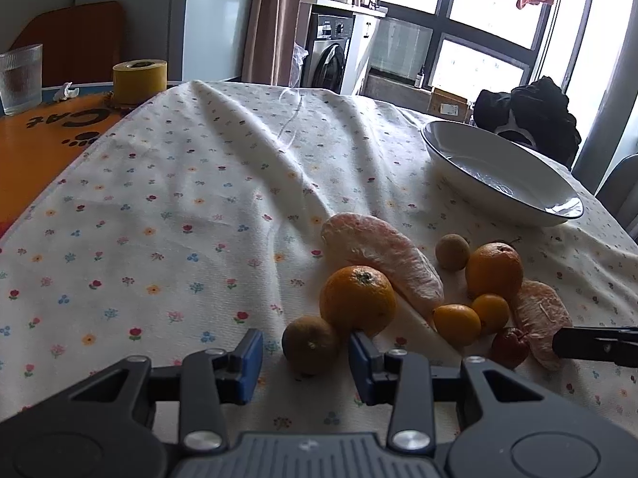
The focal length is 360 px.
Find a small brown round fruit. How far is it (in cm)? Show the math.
Position in the image: (309, 339)
Endpoints: (285, 357), (335, 332)
Span in the image = sqrt((335 - 285)^2 + (357 - 332)^2) = 56 px
Physical span: about 2.5 cm
Depth = focal length * physical span / span in the image = 360 * 2.5 / 56 = 16.1 cm
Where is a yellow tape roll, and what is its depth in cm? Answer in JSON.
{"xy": [142, 79], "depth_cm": 39.9}
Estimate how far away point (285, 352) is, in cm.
15.6
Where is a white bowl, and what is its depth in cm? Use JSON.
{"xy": [503, 178], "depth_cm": 38.4}
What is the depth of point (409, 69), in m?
2.567
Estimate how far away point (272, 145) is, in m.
0.313
